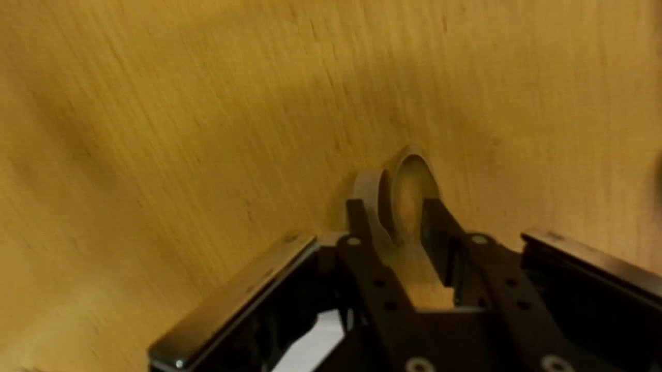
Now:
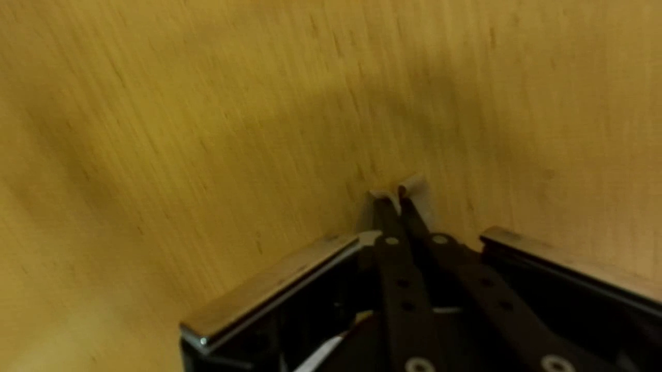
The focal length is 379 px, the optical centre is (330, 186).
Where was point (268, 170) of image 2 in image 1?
[255, 144]
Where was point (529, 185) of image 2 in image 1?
[480, 152]
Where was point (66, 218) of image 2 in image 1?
[69, 193]
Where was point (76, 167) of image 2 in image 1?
[78, 145]
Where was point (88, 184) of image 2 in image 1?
[89, 161]
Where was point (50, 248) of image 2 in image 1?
[53, 222]
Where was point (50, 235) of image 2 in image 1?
[53, 210]
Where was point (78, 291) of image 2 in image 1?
[80, 263]
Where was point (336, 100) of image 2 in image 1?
[315, 80]
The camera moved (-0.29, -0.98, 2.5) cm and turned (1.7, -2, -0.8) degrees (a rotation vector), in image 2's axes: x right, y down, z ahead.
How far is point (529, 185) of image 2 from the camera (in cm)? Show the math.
Same point in image 1: (480, 152)
Lens distortion: small
Corrected for the turn = (480, 152) rotated by (-1.7, 2, 0.8) degrees = (496, 165)
Parallax in x = 496 − 529 = -33 px
Pixels from centre = 496 − 330 = 166 px
Depth = (focal length × move right − pixels from centre × move ahead) / parallax = (379 × (-0.29) − 166 × 2.5) / (-33) = (-109.91 − 415) / (-33) = -524.91 / (-33) = 15.9 cm
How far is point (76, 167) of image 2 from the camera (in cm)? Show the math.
Same point in image 1: (78, 145)
Lens distortion: small
Corrected for the turn = (78, 145) rotated by (-1.7, 2, 0.8) degrees = (98, 154)
Parallax in x = 98 − 76 = 22 px
Pixels from centre = 98 − 330 = -232 px
Depth = (focal length × move right − pixels from centre × move ahead) / parallax = (379 × (-0.29) − (-232) × 2.5) / 22 = (-109.91 − (-580)) / 22 = 470.09 / 22 = 21.4 cm
